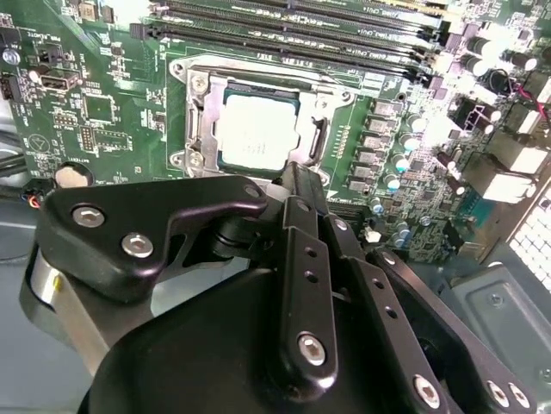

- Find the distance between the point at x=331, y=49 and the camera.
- It's about 0.179 m away.
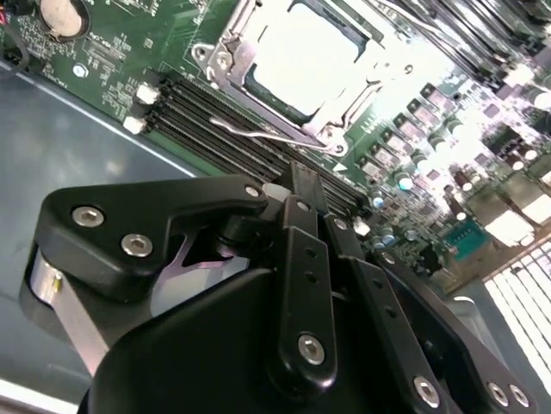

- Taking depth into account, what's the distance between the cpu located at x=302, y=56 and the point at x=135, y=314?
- Around 0.145 m.
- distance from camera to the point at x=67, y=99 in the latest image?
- Roughly 0.194 m from the viewpoint.
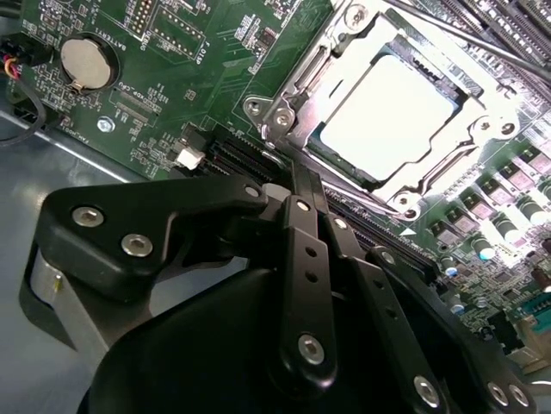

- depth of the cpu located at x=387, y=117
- Approximately 0.139 m.
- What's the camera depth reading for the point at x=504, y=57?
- About 0.129 m from the camera.
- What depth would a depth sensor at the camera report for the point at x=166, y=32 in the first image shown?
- Looks like 0.171 m.
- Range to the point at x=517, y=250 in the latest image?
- About 0.183 m from the camera.
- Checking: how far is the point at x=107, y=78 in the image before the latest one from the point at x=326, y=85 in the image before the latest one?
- It comes to 0.123 m.
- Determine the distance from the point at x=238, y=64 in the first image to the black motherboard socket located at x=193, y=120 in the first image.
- Looks like 0.040 m.
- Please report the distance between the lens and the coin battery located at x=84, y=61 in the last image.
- Close to 0.137 m.
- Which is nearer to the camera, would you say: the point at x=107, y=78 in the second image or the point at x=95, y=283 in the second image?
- The point at x=95, y=283 in the second image is the nearer one.
